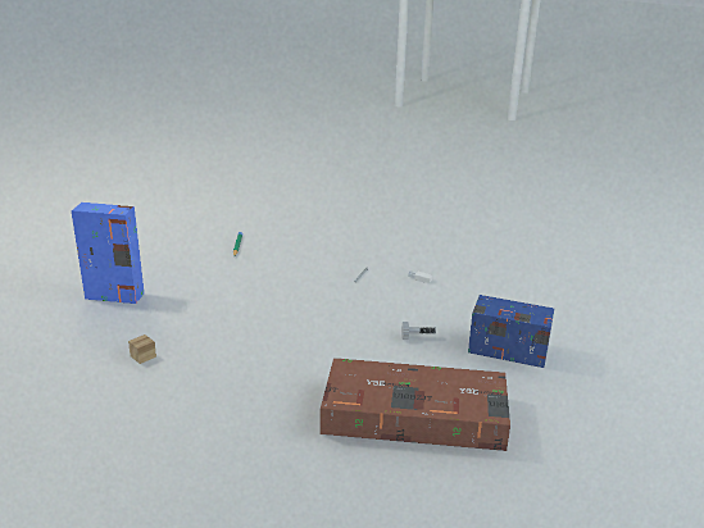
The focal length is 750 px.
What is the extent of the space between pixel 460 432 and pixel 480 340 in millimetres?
226

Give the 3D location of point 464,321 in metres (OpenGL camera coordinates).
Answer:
(0.197, -0.099, -1.295)

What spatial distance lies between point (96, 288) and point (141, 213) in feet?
1.241

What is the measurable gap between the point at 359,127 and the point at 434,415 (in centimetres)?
141.7

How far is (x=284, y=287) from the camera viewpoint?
1386 mm

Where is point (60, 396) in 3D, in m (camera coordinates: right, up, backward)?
(-0.414, -0.189, -1.095)

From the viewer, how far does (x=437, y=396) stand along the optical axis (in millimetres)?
1034

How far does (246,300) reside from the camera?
134.3 centimetres

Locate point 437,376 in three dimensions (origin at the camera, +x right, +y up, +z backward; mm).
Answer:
(124, -162, -1076)

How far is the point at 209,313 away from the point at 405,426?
455 millimetres

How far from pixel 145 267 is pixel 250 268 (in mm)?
198

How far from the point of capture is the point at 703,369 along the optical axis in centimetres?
117.7

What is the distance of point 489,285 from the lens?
141.1cm

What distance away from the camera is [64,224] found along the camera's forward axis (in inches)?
63.17

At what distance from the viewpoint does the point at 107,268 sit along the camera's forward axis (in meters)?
1.299

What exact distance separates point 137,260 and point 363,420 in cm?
53.7

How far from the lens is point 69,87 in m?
2.566

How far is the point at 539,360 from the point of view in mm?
1170
